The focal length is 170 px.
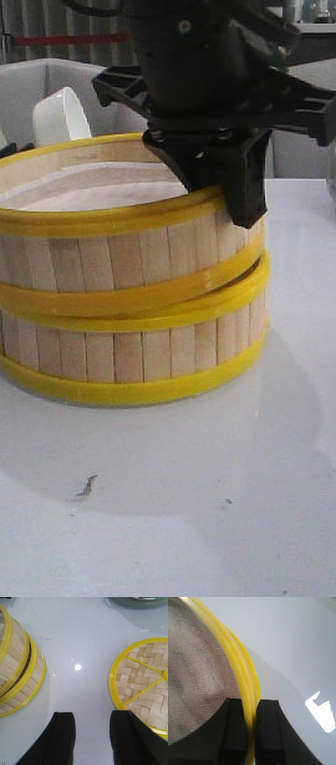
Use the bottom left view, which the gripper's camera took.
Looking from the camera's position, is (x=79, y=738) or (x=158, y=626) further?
(x=158, y=626)

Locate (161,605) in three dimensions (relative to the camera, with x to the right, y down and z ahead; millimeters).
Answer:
(209, -204, 460)

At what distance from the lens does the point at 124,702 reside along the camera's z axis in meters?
0.34

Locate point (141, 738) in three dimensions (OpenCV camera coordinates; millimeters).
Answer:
(25, 25, 75)

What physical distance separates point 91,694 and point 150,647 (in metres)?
0.17

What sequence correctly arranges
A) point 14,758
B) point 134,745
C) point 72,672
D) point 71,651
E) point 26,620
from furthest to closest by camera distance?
point 26,620, point 71,651, point 72,672, point 14,758, point 134,745

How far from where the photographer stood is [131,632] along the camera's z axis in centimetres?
43.7

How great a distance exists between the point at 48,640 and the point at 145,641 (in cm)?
25.1

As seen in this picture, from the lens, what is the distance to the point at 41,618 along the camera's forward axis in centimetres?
50.8

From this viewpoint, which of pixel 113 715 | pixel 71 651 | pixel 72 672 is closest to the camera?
pixel 113 715

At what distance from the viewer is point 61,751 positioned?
0.07 metres

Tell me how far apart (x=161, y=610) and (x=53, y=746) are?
19.18 inches

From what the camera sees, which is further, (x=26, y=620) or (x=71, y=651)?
(x=26, y=620)

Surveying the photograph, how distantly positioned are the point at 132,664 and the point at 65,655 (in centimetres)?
16.9

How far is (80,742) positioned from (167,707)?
177 mm

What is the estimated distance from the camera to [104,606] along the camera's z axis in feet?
1.61

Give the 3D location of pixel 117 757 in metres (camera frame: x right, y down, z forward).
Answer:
(0.016, 0.037, 0.085)

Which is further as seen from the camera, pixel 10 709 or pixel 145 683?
pixel 10 709

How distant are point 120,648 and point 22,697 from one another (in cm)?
25.3

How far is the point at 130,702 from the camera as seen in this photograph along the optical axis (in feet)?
1.10

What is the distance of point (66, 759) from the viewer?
67 mm

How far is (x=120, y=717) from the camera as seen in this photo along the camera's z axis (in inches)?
3.90

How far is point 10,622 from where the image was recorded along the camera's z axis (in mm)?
316
